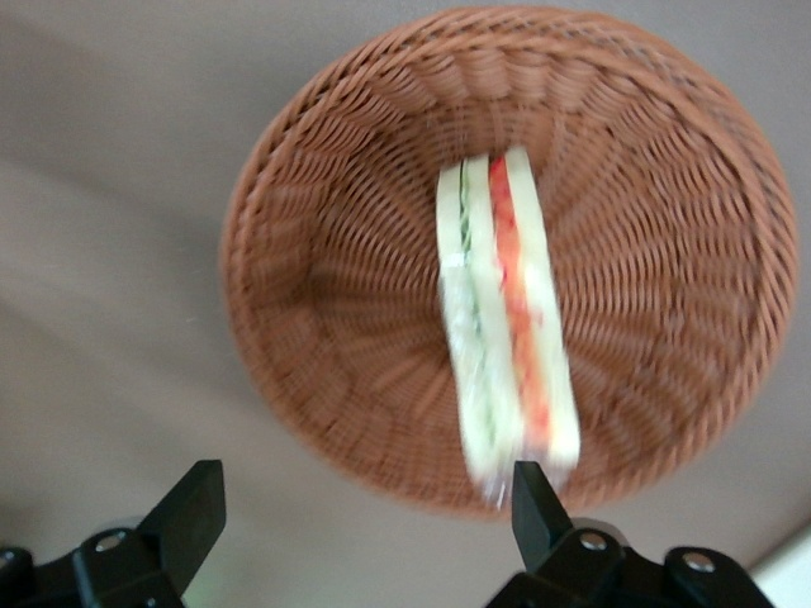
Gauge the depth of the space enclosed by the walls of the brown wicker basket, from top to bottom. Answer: ~4.8 centimeters
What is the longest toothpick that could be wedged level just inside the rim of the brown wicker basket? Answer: ~27.2 centimeters
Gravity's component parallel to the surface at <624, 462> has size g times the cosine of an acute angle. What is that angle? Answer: ~32°
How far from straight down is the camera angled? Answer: ~27°
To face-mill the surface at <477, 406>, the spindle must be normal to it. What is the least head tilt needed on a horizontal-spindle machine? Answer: ~44°
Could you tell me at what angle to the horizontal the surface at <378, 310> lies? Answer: ~5°
